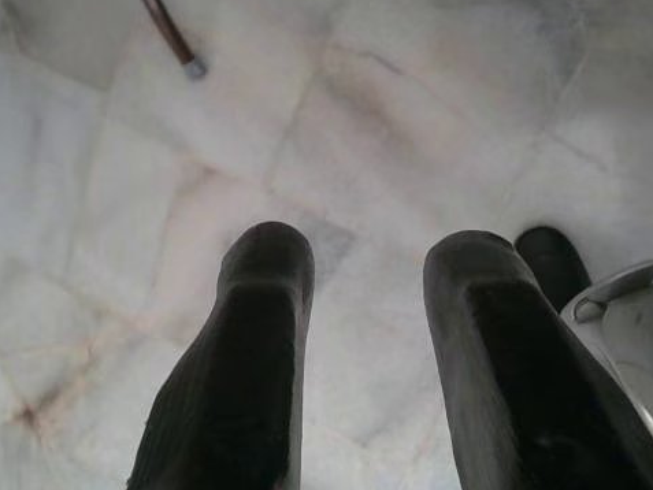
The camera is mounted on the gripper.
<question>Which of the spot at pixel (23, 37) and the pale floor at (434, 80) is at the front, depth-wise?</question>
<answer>The pale floor at (434, 80)</answer>
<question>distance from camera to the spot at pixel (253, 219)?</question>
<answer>697 mm</answer>
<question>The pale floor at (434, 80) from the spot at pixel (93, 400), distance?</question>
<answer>636 mm</answer>
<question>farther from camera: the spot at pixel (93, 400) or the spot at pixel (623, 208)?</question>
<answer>The spot at pixel (93, 400)</answer>
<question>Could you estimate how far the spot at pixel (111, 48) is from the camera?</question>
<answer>754 mm</answer>
